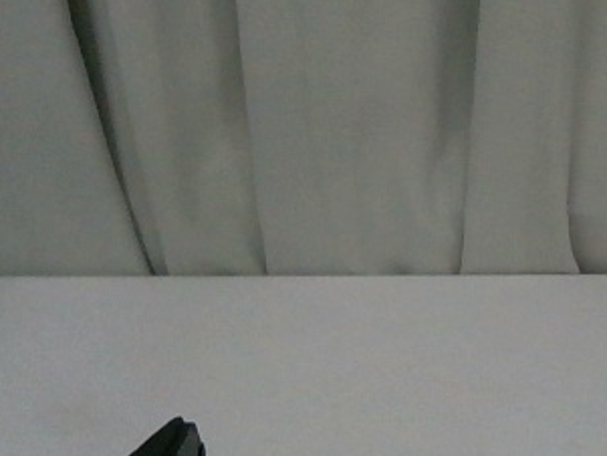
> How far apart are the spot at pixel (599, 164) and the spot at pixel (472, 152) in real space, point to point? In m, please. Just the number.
0.089
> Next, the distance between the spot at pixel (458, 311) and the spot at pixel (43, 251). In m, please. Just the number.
0.311
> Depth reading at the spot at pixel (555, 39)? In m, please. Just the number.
0.460
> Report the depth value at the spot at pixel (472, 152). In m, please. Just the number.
0.517
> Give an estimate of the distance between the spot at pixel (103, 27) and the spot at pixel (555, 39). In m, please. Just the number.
0.275
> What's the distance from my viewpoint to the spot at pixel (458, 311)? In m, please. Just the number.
0.557
